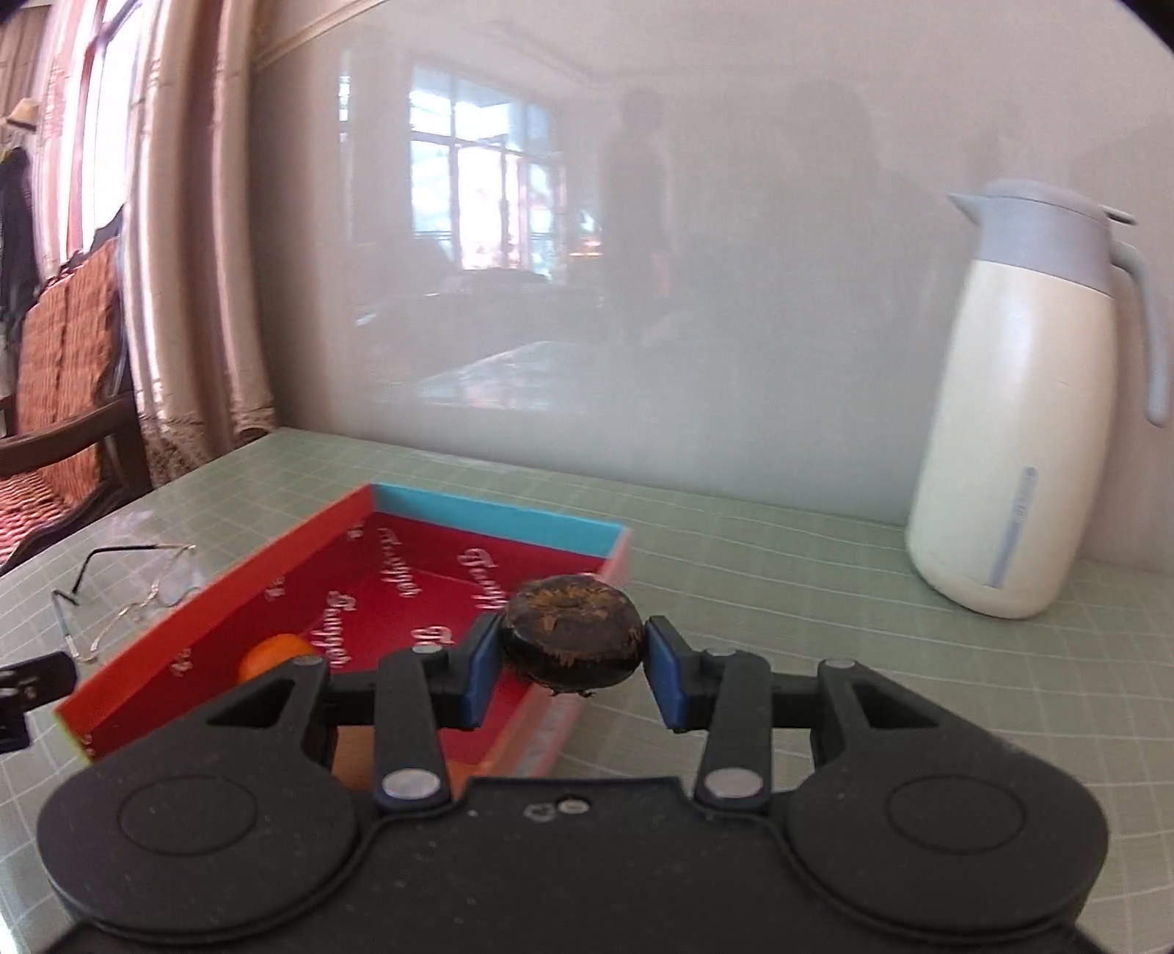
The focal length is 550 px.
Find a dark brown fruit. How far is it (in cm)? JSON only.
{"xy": [572, 634], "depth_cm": 12.2}
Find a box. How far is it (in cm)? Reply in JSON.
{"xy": [393, 568], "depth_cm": 33.0}
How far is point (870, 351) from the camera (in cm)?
36.0
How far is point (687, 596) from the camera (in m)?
0.307
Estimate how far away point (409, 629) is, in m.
0.279
